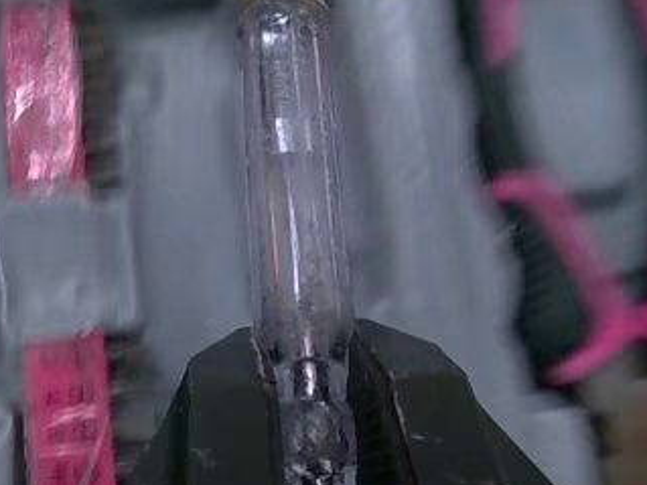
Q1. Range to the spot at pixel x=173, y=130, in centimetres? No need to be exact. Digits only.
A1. 18

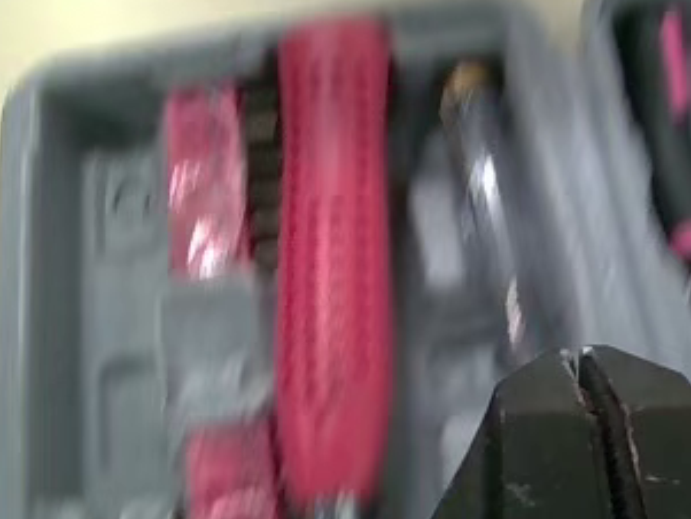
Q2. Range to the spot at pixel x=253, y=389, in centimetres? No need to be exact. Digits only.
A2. 18

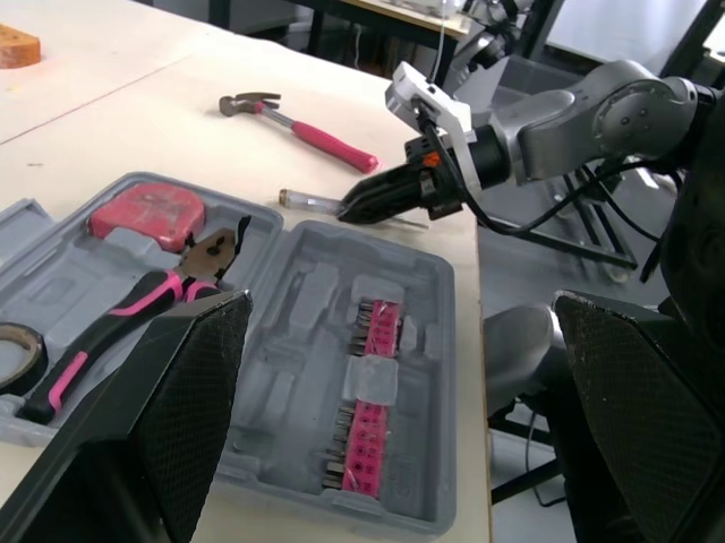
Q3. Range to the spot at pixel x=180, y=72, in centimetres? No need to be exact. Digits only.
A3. 54

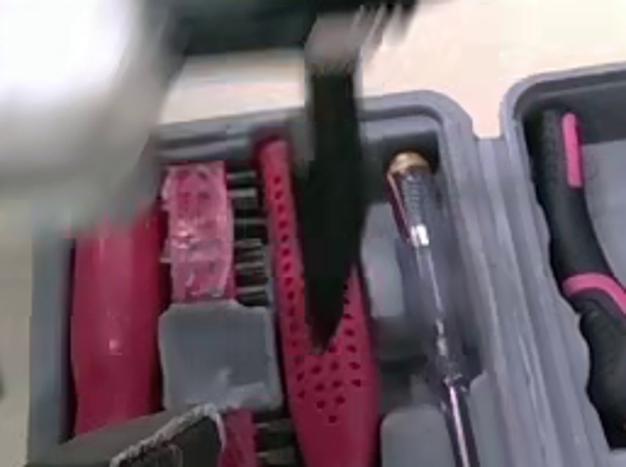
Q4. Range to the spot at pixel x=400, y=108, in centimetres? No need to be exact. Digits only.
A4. 27

